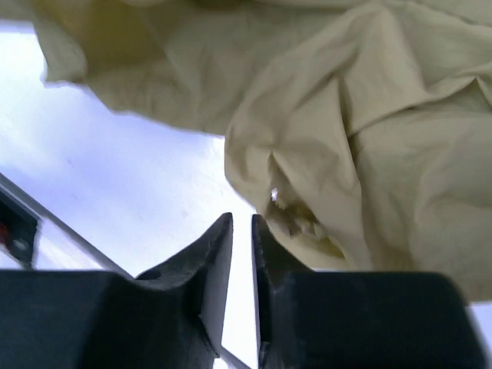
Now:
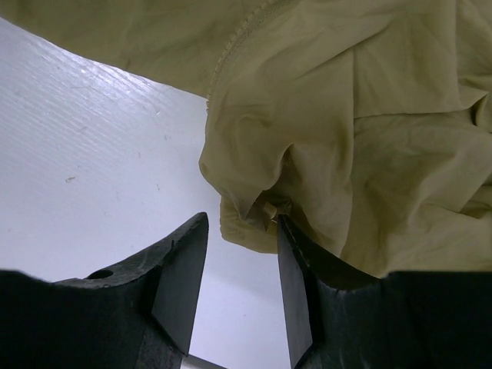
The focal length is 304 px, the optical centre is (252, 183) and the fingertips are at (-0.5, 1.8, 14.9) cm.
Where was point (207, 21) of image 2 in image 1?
[238, 89]
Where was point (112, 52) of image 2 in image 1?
[194, 124]
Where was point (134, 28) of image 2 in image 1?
[200, 105]
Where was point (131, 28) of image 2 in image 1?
[199, 106]
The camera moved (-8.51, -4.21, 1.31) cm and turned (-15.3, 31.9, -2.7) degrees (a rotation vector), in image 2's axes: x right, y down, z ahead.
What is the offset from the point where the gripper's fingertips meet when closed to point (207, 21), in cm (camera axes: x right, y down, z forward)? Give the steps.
Same point in image 1: (238, 89)
Lens distortion: small
Corrected for the turn = (238, 89) rotated by (15.3, -31.9, 2.7) degrees = (32, -54)
Shift in x = 32 − 207 = -175 px
Pixels from centre = 32 − 252 = -220 px
Depth = (focal length × move right − pixels from centre × move ahead) / shift = (304 × (-8.51) − (-220) × 1.31) / (-175) = (-2587.04 − (-288.2)) / (-175) = -2298.84 / (-175) = 13.1 cm
Right of the camera = (x − centre x) × depth / focal length = (207 − 252) × 13.1 / 304 = -1.9 cm
Down from the camera = (y − centre y) × depth / focal length = (21 − 183) × 13.1 / 304 = -7.0 cm
Offset = (right, down, depth) − fingertips = (-1.9, -7.0, 13.1) − (-0.5, 1.8, 14.9) = (-1.4, -8.8, -1.8) cm
If I closed now, would that point be between the fingertips? no
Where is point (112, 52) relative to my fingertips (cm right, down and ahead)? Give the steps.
Same point in image 1: (194, 124)
Lens distortion: small
Corrected for the turn = (194, 124) rotated by (15.3, -31.9, 2.7) degrees = (-46, -19)
Shift in x = -46 − 112 = -158 px
Pixels from centre = -46 − 252 = -298 px
Depth = (focal length × move right − pixels from centre × move ahead) / shift = (304 × (-8.51) − (-298) × 1.31) / (-158) = (-2587.04 − (-390.38)) / (-158) = -2196.66 / (-158) = 13.9 cm
Right of the camera = (x − centre x) × depth / focal length = (112 − 252) × 13.9 / 304 = -6.4 cm
Down from the camera = (y − centre y) × depth / focal length = (52 − 183) × 13.9 / 304 = -6.0 cm
Offset = (right, down, depth) − fingertips = (-6.4, -6.0, 13.9) − (-0.5, 1.8, 14.9) = (-5.9, -7.8, -1.0) cm
If I closed now, would that point be between the fingertips? no
